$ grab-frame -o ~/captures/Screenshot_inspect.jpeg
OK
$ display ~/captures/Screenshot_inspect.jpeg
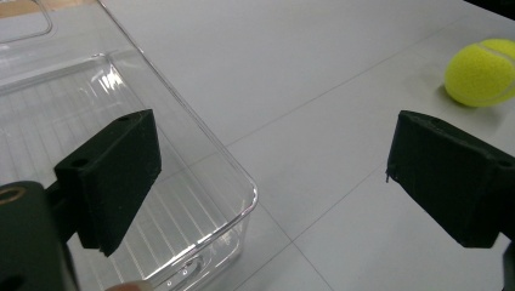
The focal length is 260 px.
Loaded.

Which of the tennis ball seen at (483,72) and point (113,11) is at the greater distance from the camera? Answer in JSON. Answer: {"estimate": "point (113,11)"}
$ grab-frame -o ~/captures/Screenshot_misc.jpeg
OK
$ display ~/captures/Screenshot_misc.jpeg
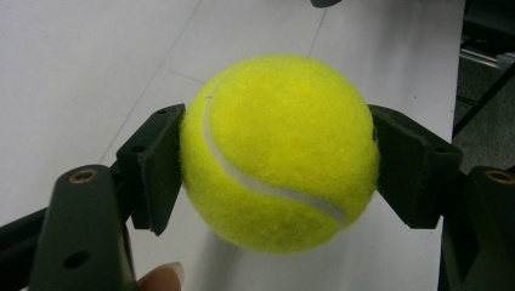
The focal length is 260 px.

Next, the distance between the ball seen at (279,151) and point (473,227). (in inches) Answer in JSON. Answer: {"estimate_in": 2.1}
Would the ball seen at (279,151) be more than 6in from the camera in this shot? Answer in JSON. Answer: {"estimate": false}
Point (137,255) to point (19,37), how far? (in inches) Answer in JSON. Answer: {"estimate_in": 6.7}
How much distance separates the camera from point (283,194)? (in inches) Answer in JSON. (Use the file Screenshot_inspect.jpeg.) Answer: {"estimate_in": 7.9}
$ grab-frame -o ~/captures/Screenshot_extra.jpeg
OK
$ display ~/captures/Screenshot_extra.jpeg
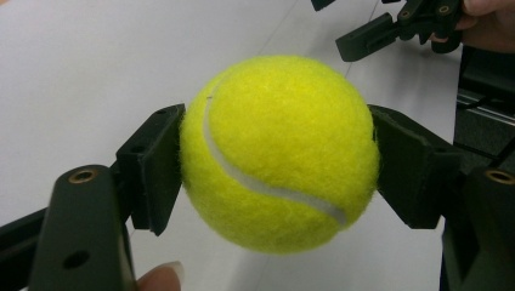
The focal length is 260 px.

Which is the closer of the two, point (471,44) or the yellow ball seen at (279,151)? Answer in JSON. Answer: {"estimate": "yellow ball seen at (279,151)"}
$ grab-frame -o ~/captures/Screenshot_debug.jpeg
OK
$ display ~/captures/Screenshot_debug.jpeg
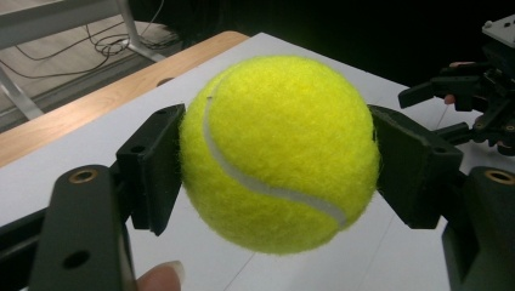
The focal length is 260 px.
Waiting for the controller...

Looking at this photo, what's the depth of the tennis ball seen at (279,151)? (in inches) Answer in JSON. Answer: {"estimate_in": 3.0}
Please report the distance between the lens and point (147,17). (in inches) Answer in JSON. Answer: {"estimate_in": 74.3}
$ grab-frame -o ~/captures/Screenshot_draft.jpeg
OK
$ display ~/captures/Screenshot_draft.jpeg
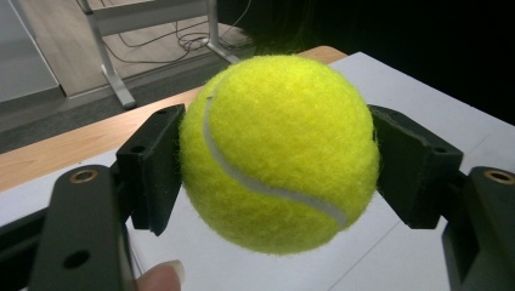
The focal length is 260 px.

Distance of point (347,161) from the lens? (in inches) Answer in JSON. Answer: {"estimate_in": 3.2}
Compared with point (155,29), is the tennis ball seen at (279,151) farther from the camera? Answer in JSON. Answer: {"estimate": false}
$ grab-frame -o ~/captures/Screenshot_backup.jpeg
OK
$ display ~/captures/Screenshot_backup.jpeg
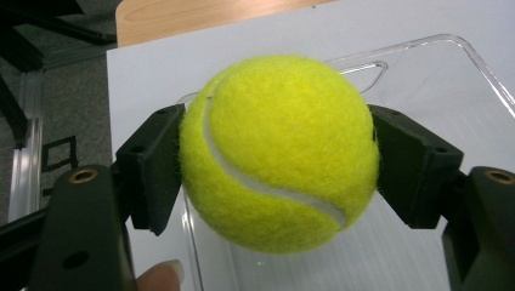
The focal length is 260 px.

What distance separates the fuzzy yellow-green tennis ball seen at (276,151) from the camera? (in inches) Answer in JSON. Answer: {"estimate_in": 3.1}
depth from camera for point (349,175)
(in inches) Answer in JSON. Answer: {"estimate_in": 3.2}
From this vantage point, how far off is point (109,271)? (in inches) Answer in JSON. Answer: {"estimate_in": 1.9}
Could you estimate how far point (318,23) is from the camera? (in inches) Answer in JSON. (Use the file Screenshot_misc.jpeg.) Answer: {"estimate_in": 8.2}
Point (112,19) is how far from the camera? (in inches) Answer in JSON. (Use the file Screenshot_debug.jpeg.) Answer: {"estimate_in": 90.4}
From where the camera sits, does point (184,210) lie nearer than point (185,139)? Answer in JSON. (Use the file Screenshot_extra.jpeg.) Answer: {"estimate": false}
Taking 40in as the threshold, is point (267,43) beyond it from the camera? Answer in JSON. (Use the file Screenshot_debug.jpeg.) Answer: {"estimate": false}
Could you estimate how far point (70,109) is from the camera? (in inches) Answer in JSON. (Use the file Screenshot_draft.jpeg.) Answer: {"estimate_in": 58.3}
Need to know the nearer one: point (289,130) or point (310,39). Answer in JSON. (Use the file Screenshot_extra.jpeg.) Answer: {"estimate": "point (289,130)"}
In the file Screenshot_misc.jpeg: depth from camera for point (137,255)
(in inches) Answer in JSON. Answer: {"estimate_in": 5.4}
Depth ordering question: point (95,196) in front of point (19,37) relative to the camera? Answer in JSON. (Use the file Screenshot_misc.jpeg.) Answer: {"estimate": true}
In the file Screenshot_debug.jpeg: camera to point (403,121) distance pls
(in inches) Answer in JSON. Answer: {"estimate_in": 3.7}
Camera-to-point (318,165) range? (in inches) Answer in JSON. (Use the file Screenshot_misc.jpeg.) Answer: {"estimate_in": 3.1}
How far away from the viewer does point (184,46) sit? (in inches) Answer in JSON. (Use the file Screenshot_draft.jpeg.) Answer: {"estimate_in": 81.6}
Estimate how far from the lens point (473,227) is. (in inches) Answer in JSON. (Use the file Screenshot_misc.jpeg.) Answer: {"estimate_in": 2.6}
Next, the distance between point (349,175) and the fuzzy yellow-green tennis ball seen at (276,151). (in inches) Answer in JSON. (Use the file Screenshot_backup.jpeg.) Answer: {"estimate_in": 1.0}
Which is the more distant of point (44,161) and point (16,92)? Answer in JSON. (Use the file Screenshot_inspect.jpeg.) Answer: {"estimate": "point (16,92)"}
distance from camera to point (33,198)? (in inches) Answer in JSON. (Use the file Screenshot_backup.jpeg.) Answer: {"estimate_in": 33.3}
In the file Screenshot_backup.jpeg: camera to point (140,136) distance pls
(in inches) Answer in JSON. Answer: {"estimate_in": 3.3}
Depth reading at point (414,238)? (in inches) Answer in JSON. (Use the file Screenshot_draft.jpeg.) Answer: {"estimate_in": 11.5}
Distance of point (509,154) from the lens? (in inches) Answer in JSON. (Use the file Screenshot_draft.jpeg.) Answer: {"estimate_in": 15.7}
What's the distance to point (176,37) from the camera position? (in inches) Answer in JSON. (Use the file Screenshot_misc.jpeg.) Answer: {"estimate_in": 7.5}
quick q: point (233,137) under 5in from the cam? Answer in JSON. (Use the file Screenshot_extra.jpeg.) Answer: {"estimate": true}
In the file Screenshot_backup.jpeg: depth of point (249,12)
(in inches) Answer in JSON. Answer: {"estimate_in": 11.3}
